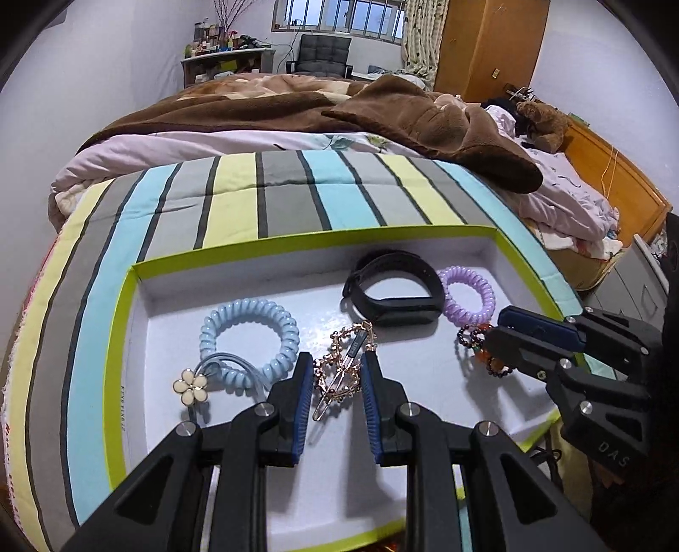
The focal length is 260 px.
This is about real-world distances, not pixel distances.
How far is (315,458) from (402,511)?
0.173 ft

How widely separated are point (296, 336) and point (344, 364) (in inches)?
1.15

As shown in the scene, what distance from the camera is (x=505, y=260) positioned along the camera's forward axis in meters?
0.189

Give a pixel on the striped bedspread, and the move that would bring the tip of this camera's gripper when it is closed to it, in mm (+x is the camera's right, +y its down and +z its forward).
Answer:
[272,199], offset (-56, -118, 90)

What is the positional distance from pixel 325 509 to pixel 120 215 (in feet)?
0.968

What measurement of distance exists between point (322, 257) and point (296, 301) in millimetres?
32

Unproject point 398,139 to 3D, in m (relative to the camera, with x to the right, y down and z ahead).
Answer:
(0.130, -0.315, 0.458)

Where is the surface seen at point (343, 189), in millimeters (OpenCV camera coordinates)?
(8, -104, 249)

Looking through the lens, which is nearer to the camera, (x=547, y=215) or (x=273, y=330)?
(x=273, y=330)

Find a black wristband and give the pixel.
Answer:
[394, 292]

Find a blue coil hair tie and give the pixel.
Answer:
(250, 335)

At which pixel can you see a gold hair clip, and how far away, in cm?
(340, 374), 12.9 cm

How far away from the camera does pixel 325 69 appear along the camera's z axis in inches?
64.34

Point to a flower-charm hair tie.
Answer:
[191,386]

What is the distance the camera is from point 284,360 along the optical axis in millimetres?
128

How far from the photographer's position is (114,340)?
0.310 feet

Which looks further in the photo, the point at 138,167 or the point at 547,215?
the point at 547,215

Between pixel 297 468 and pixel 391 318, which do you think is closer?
pixel 297 468

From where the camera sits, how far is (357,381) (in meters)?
0.128

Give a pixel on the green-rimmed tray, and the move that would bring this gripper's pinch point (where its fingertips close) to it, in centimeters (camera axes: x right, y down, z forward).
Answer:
(127, 323), offset (-11.3, -1.8, -2.2)

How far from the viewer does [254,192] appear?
224mm

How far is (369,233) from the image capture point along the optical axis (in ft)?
0.537

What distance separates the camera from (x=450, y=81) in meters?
1.419
